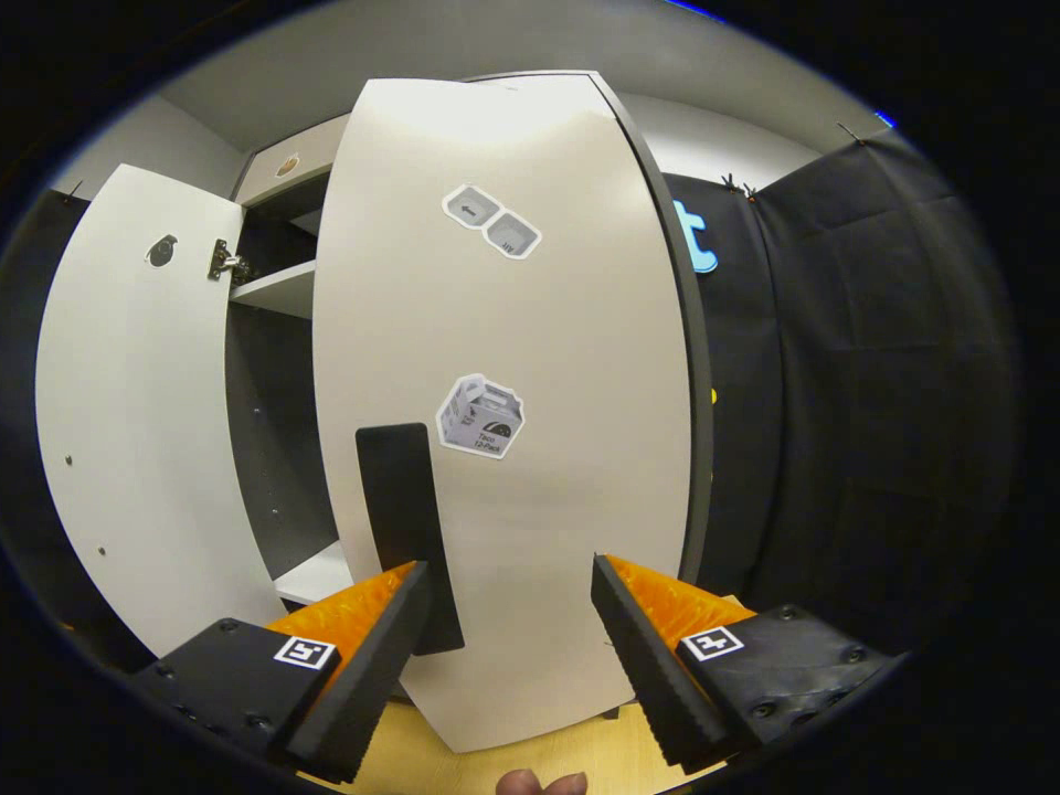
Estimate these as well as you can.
How much is the width of the small box at x=479, y=415? Reply in plain English.
Answer: The true width of the small box at x=479, y=415 is 55 millimetres.
What is the distance between the camera and the small box at x=479, y=415? Reply in plain English.
Answer: The small box at x=479, y=415 lies at roughly 238 millimetres from the camera.
